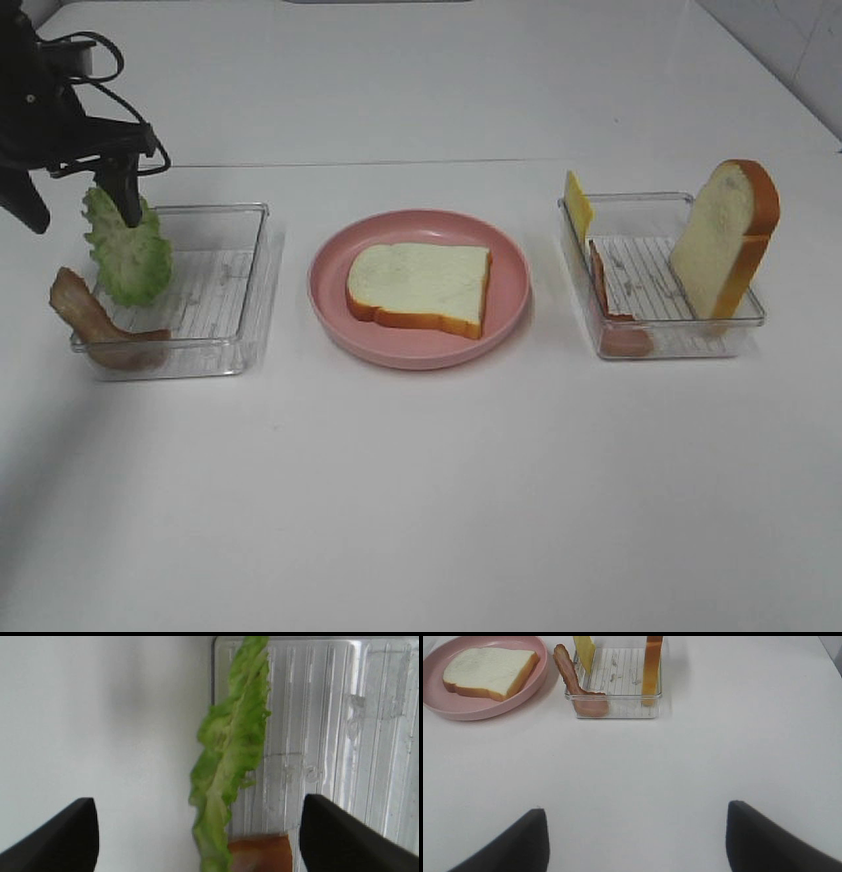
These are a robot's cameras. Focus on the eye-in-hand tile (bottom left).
Would the hand remain short of the lettuce at 231,759 following a 10 centimetres forward move along its axis? No
So if I just push forward from here, do I pass within 4 centimetres of the lettuce at 231,759? Yes
